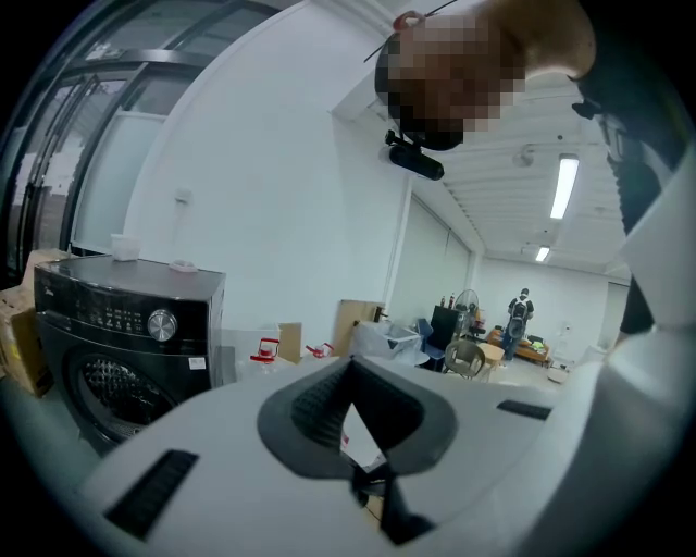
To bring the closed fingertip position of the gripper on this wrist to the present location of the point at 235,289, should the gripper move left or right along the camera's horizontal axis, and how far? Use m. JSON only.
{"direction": "left", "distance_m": 0.759}

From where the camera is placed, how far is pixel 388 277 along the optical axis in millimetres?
1756

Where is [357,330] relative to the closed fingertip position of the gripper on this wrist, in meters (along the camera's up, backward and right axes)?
(-0.451, -1.403, 0.037)

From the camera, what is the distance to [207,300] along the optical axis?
28.4 centimetres

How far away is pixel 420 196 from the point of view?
2135mm

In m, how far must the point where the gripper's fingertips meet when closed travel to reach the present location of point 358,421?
0.83

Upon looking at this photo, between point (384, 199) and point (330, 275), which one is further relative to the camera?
point (384, 199)

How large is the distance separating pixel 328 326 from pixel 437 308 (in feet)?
5.76

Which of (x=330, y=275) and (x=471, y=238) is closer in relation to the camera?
(x=330, y=275)

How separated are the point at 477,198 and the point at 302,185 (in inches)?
103.47

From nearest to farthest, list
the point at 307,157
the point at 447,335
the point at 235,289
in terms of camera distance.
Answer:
1. the point at 235,289
2. the point at 307,157
3. the point at 447,335

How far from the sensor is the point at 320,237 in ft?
4.02

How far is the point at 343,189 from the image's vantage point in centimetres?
127.1

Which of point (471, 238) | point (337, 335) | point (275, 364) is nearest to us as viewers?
point (275, 364)

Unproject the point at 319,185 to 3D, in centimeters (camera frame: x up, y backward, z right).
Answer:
(70.0, -114.2, -25.4)

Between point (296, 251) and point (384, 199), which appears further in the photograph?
point (384, 199)

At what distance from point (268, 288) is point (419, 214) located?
2.23 metres

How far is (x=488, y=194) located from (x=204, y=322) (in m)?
3.13

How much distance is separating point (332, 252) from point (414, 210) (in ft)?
5.16

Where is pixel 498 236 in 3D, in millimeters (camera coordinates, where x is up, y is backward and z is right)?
(967, -3078, 3471)

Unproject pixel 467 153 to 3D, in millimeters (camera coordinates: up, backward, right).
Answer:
(1381, -1348, 1279)

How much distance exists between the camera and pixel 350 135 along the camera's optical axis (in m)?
1.21

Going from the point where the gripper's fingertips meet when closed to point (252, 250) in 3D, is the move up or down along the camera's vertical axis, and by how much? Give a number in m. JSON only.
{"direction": "up", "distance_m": 0.224}

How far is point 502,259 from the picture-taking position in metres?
3.81

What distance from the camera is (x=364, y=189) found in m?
1.40

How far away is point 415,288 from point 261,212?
226.1cm

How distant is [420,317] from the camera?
8.806 ft
